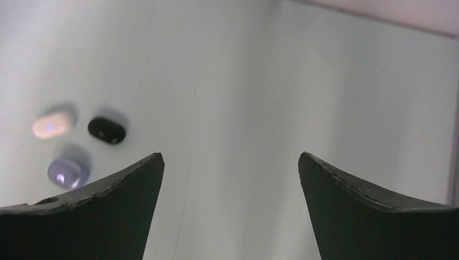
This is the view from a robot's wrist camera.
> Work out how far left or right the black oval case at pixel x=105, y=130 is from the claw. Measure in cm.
21.4 cm left
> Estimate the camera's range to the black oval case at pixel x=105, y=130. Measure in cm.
about 39.6 cm
